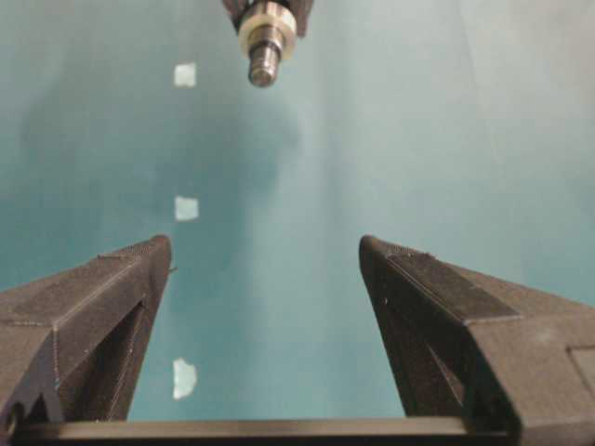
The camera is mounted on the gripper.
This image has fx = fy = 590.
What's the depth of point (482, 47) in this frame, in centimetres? Approximately 36.7 centimetres.
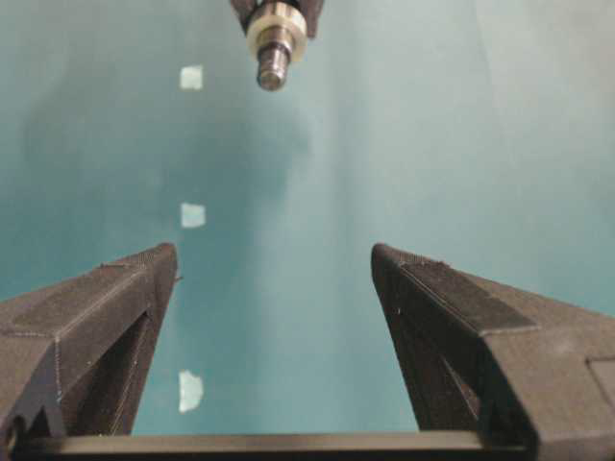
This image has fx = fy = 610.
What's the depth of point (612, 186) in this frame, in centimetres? Approximately 33.4 centimetres.
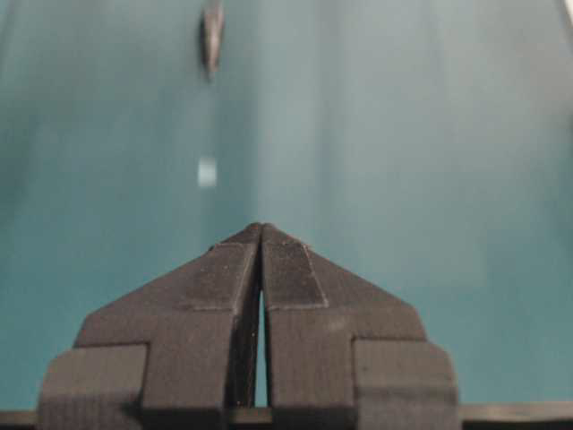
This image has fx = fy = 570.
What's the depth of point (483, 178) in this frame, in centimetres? Approximately 38.0 centimetres.
